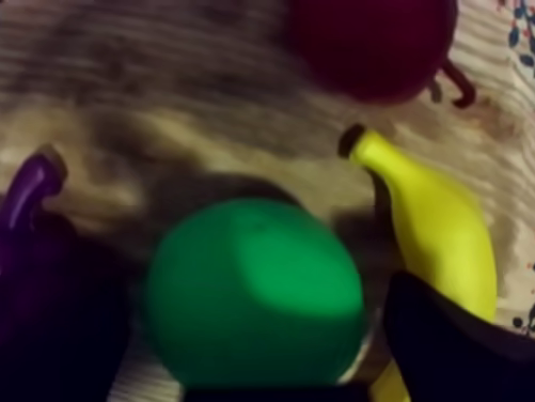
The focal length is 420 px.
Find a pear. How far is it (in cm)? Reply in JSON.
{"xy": [252, 295], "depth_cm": 10.3}
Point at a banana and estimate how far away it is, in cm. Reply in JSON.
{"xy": [433, 225], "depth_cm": 12.9}
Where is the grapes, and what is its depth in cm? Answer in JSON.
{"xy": [6, 290], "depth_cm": 11.1}
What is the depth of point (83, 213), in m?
0.151
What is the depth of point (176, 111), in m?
0.143
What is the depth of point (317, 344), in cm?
10.3
